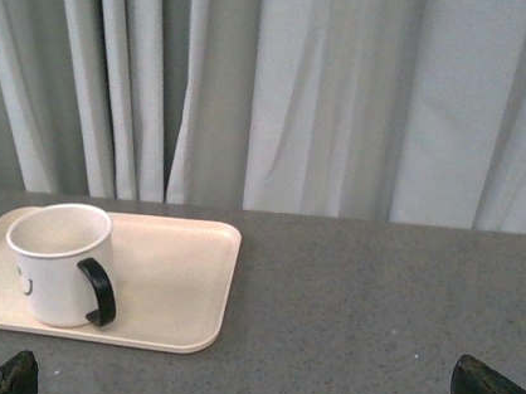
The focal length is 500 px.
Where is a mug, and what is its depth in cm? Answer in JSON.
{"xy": [62, 278], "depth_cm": 43.8}
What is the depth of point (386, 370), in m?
0.428
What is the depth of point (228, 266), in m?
0.563
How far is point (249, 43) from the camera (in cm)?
57.7
